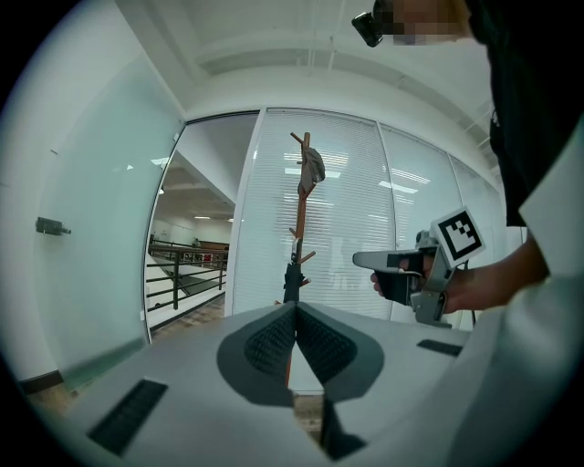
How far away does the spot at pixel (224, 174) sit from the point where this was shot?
About 2546 millimeters.
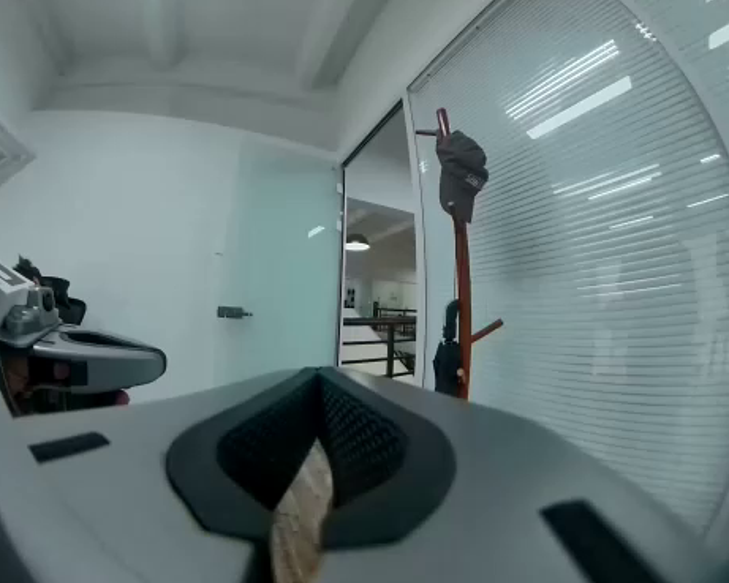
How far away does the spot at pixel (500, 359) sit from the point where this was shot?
About 761 millimeters.
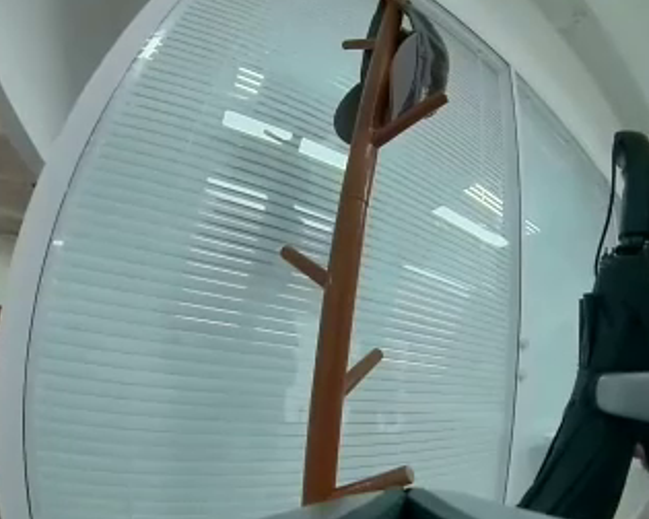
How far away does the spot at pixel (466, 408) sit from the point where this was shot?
About 639 millimeters.
